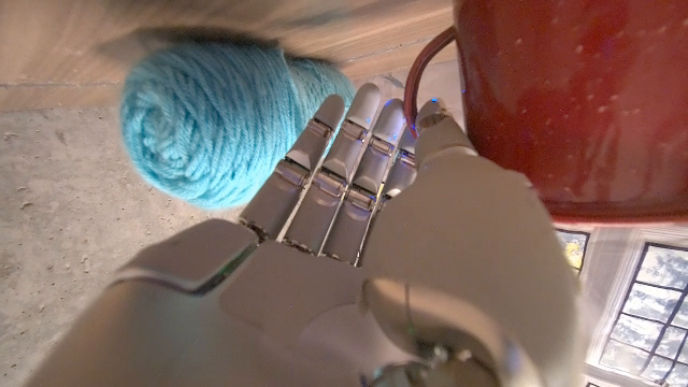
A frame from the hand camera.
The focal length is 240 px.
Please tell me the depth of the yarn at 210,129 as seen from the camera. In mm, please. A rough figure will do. ~129 mm
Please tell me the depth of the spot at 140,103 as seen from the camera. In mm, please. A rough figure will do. ~128 mm
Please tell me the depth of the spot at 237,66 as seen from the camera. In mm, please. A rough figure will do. ~142 mm
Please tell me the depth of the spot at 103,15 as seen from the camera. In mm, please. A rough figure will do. ~102 mm
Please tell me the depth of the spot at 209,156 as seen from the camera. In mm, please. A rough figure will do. ~135 mm
